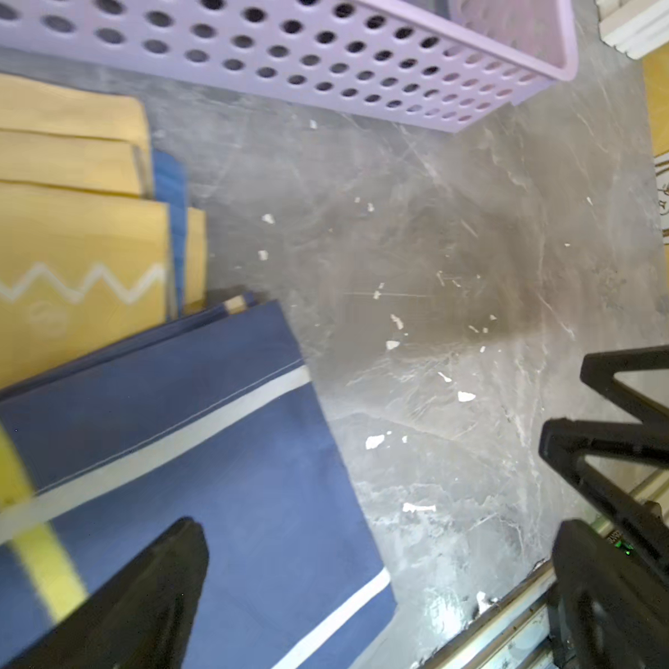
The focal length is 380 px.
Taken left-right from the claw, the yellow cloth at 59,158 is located 12 centimeters left.
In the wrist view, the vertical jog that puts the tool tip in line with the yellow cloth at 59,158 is 8 centimeters up.
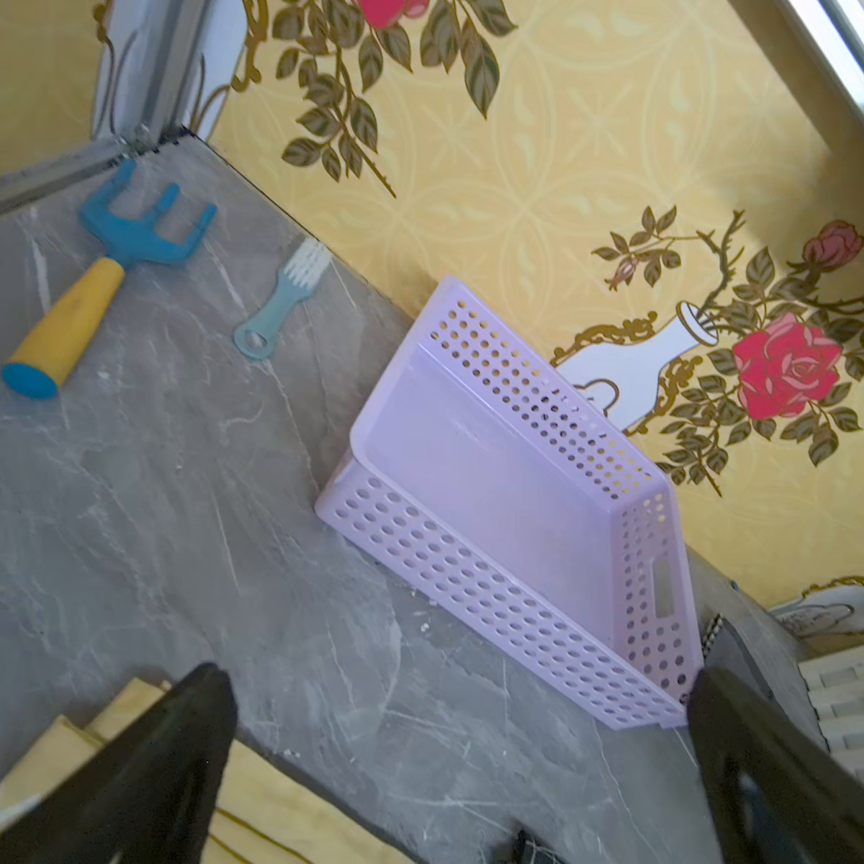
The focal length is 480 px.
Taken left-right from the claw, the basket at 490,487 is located 4 centimeters right.
